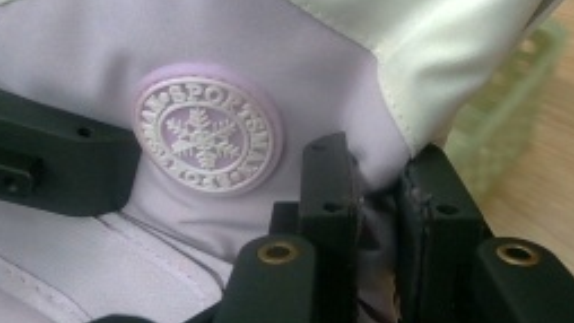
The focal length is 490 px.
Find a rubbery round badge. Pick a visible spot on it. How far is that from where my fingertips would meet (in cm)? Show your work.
Where the fingertips would meet: pixel (358, 184), depth ≈ 11.2 cm
Rubbery round badge: pixel (206, 116), depth ≈ 9.7 cm
Forward = object depth − fingertip depth = 9.7 − 11.2 = -1.5 cm
Right of the fingertips ≈ -3.1 cm
Down from the fingertips ≈ -1.4 cm
Straight-line distance = √(forward² + right² + down²) = √((-1.5)² + (-3.1)² + (-1.4)²) = 3.7 cm
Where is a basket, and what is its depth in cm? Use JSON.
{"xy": [489, 138], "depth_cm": 23.7}
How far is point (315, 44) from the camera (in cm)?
9.5
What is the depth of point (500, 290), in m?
0.065
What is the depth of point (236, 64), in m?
0.095
